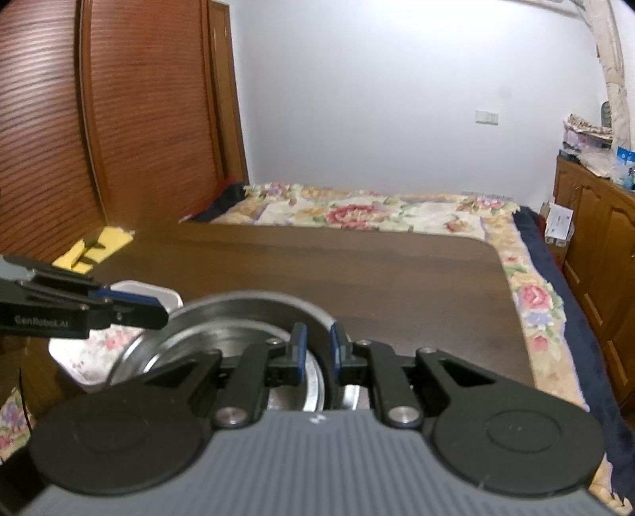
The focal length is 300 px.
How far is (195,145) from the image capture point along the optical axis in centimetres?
126.0

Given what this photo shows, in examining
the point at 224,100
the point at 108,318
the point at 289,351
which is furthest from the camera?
the point at 224,100

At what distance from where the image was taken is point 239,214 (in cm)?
131.4

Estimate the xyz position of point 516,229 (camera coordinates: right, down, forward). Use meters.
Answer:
(0.814, -0.141, 1.008)

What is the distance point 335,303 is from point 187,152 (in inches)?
49.19

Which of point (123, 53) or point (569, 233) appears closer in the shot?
point (123, 53)

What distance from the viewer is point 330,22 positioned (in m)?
1.64

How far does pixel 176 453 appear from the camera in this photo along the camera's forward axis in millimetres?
40

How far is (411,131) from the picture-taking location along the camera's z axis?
188.6cm

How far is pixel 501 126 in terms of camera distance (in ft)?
5.27

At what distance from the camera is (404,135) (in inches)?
75.57

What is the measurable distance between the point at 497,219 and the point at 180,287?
122.6cm

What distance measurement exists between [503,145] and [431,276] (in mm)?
1976

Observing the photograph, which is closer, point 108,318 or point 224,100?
point 108,318

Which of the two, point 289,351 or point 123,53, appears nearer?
point 289,351

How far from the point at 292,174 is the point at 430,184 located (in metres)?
1.12

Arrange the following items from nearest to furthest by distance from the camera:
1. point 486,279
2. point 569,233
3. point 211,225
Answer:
point 486,279
point 211,225
point 569,233

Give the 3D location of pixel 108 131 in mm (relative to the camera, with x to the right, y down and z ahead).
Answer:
(-778, -492, 808)

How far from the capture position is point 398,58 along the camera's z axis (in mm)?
1644

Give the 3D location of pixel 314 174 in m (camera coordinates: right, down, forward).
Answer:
(-0.032, -0.721, 2.318)

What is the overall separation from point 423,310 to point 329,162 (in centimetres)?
211.5

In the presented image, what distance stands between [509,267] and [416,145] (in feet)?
4.67

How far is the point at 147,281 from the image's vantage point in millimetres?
384
